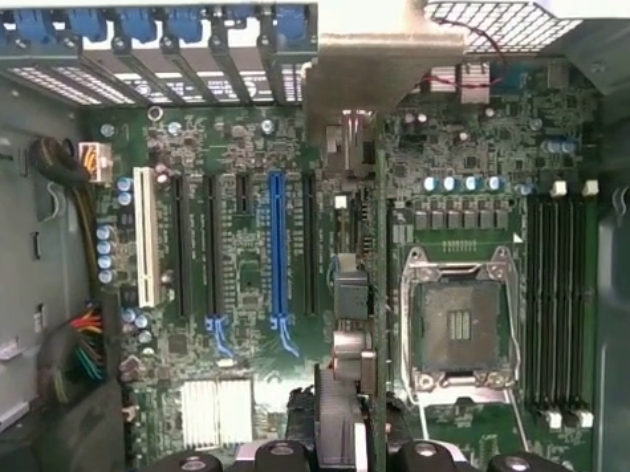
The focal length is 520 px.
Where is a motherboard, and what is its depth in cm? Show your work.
Pixel: (454, 255)
Endpoints: (100, 268), (594, 268)
Apparent size = 594 - 100 = 494 px
Physical size ≈ 31.6 cm
Depth = focal length × physical size / apparent size = 520 × 31.6 / 494 = 33.3 cm
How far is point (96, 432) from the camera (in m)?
0.281
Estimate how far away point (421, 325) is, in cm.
33.7
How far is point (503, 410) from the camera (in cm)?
34.3
